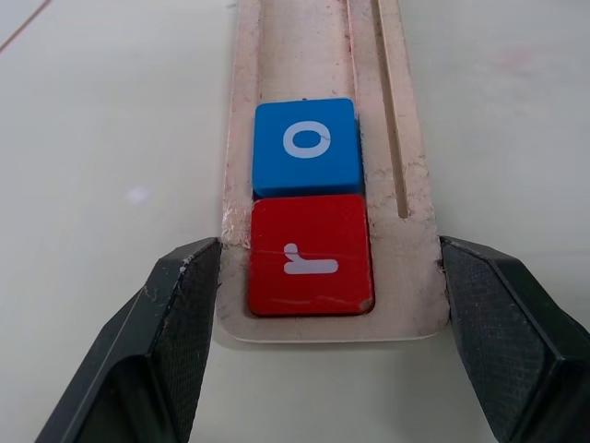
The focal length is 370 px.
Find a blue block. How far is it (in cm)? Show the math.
Pixel: (306, 138)
Endpoints: (254, 150), (358, 145)
Apparent size = sqrt((358 - 254)^2 + (150 - 145)^2) = 104 px
Physical size ≈ 3.0 cm
Distance from the camera = focal length * physical size / apparent size = 370 * 3.0 / 104 = 10.7 cm
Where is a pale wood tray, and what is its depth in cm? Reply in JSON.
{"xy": [300, 48], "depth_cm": 13.0}
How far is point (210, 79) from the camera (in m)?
0.131
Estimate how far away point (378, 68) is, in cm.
11.9
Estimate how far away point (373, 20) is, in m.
0.128
